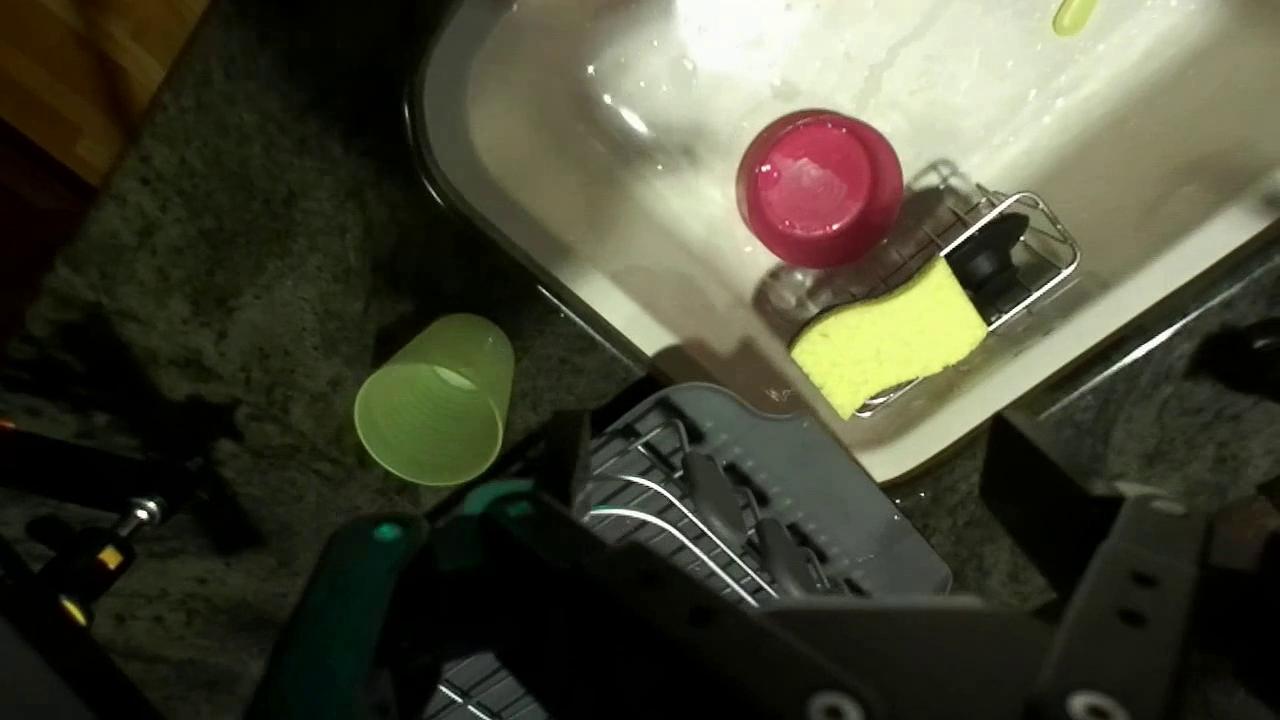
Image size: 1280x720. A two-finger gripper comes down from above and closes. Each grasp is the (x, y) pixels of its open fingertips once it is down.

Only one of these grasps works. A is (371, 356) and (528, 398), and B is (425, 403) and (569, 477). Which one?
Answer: A

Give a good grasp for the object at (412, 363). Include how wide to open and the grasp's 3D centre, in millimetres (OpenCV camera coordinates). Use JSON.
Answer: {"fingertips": [[368, 356], [518, 433]], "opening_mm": 90, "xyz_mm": [-110, 18, 402]}

